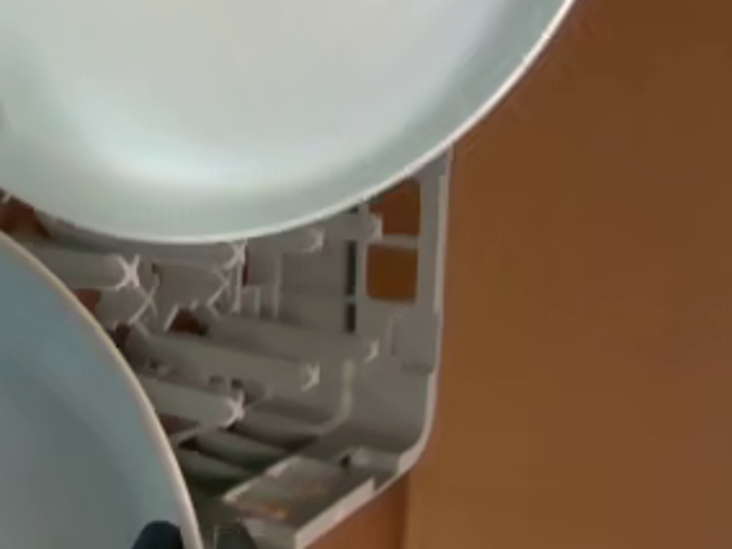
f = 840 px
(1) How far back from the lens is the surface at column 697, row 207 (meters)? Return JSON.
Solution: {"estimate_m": 0.57}
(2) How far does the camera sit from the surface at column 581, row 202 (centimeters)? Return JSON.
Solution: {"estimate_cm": 60}
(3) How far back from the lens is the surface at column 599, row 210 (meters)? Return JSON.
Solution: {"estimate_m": 0.60}
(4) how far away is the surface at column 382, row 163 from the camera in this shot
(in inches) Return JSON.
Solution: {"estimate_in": 7}
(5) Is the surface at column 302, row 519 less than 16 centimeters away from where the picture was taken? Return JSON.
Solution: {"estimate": false}
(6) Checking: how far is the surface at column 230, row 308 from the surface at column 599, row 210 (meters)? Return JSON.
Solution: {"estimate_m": 0.30}
